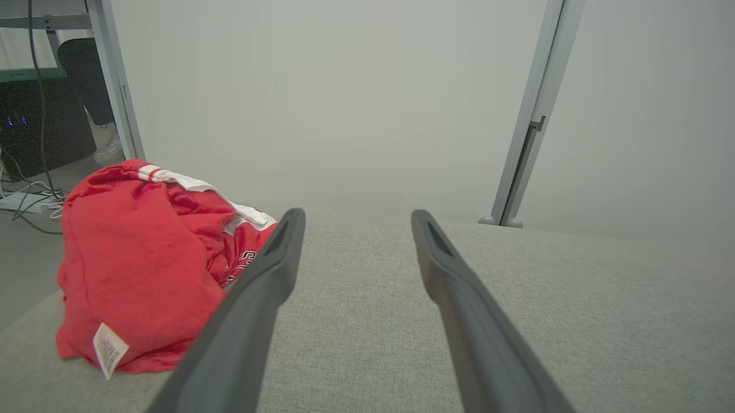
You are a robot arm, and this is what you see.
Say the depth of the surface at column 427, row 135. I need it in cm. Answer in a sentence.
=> The depth is 66.6 cm.
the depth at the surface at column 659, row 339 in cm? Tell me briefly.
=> Roughly 24.5 cm.
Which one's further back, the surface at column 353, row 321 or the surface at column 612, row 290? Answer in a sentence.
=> The surface at column 612, row 290 is further away.
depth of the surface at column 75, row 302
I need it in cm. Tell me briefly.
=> Depth: 19.2 cm.
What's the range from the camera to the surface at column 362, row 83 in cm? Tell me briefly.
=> Somewhere near 63.5 cm.
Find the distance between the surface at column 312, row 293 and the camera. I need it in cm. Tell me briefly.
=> Estimated at 28.3 cm.
